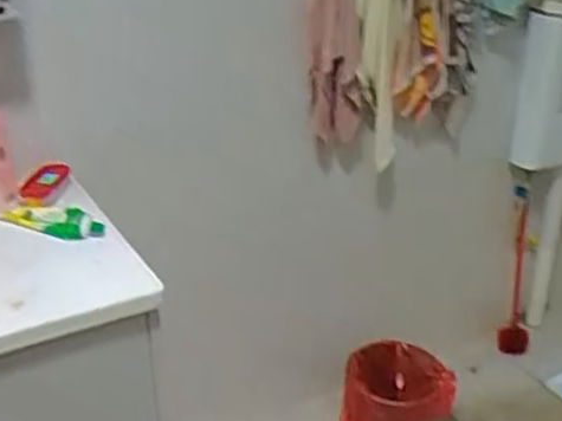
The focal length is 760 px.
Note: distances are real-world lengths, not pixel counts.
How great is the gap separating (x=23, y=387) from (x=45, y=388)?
0.033m

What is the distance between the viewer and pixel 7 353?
107.9cm

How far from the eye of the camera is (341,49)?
1.604 metres

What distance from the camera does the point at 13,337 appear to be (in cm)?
108.1

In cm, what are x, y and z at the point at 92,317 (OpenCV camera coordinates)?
(-26.7, 15.2, 109.4)

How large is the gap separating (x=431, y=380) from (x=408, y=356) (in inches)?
3.19

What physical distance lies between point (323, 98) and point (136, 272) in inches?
27.12

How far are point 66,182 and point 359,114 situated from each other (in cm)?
66.0

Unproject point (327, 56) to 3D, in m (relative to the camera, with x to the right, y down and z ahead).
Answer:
(0.100, -0.332, 1.632)

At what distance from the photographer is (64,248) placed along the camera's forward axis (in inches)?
50.13

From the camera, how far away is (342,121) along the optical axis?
1.746 meters

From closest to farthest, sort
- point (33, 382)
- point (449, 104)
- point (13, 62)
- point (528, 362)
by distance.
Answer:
point (33, 382) < point (13, 62) < point (449, 104) < point (528, 362)

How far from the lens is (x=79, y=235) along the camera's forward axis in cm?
126.7

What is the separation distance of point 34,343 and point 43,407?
89 millimetres

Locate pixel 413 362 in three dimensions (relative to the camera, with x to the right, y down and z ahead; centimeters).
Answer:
(32.1, 36.8, 181.9)

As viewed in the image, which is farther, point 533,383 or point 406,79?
point 533,383

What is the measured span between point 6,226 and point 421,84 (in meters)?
1.030

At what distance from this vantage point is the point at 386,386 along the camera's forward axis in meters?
1.802

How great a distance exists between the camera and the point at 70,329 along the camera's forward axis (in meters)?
1.091

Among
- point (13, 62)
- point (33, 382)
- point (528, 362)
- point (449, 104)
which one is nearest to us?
point (33, 382)

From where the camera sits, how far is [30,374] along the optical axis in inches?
42.35

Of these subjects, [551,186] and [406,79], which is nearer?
[406,79]

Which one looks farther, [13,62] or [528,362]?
[528,362]
